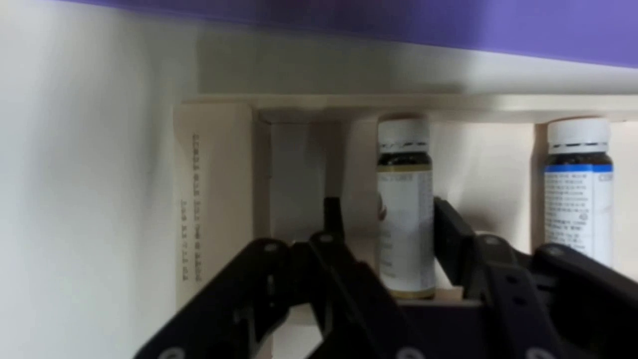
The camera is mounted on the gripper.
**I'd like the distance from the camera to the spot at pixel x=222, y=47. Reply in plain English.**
The estimated depth of the spot at pixel x=222, y=47 from the camera is 18.1 cm.

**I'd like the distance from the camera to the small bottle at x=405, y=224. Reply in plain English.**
The estimated depth of the small bottle at x=405, y=224 from the camera is 15.2 cm.

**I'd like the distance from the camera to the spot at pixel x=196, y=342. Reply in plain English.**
The estimated depth of the spot at pixel x=196, y=342 from the camera is 8.0 cm.

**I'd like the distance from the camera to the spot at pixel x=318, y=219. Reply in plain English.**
The estimated depth of the spot at pixel x=318, y=219 from the camera is 17.5 cm.

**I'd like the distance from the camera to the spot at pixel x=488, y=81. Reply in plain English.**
The estimated depth of the spot at pixel x=488, y=81 from the camera is 17.3 cm.

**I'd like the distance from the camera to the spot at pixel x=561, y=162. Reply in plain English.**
The estimated depth of the spot at pixel x=561, y=162 from the camera is 15.3 cm.

